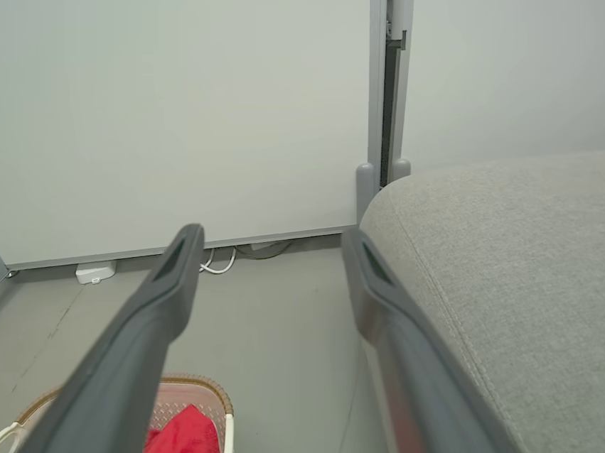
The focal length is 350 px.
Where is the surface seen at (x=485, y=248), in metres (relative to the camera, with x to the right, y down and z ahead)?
(0.166, 0.020, 0.325)

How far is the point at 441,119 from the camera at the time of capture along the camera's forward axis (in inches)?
29.17

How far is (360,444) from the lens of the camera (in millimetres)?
522

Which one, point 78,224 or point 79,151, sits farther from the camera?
point 78,224

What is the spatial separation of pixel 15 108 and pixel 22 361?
0.525 metres

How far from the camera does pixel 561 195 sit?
36.7 centimetres

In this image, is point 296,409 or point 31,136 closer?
point 296,409

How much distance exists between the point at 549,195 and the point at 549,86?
1.634ft

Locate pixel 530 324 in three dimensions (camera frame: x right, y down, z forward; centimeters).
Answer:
(16.1, 6.9, 25.2)

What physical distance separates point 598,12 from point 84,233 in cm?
118.2

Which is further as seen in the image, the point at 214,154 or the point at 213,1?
the point at 214,154

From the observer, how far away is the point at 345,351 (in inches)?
26.01

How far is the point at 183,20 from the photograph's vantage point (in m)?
0.589

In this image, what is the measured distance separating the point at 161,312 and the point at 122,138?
0.740 metres

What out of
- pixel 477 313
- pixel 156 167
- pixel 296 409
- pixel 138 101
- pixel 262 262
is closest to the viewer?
pixel 477 313

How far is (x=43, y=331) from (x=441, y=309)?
854 mm

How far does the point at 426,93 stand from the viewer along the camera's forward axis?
0.707m

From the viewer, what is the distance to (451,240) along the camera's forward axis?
1.141 feet

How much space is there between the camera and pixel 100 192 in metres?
0.750

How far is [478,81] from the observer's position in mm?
702

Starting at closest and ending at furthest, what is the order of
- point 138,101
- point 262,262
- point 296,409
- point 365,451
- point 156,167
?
point 365,451 < point 296,409 < point 138,101 < point 156,167 < point 262,262

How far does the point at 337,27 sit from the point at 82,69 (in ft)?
1.599

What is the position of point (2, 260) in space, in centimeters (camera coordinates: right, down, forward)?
(-77.9, 8.9, 82.3)
